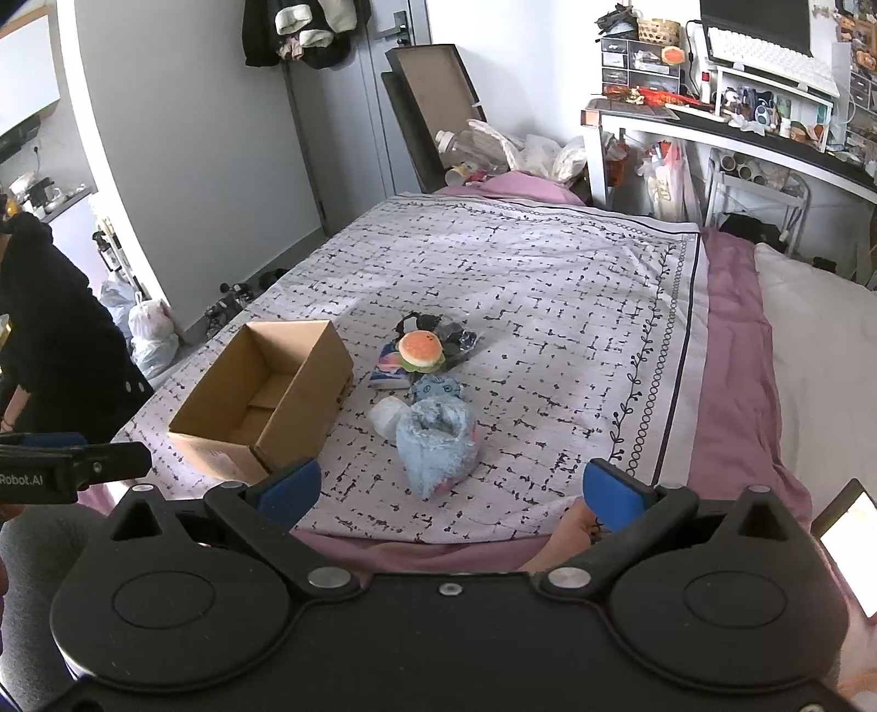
Would a 30 mm slot accommodate the burger-shaped squishy widthwise? Answer yes or no.
Answer:
no
which is deeper the purple sheet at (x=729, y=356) or the fluffy blue slipper
Answer:
the purple sheet
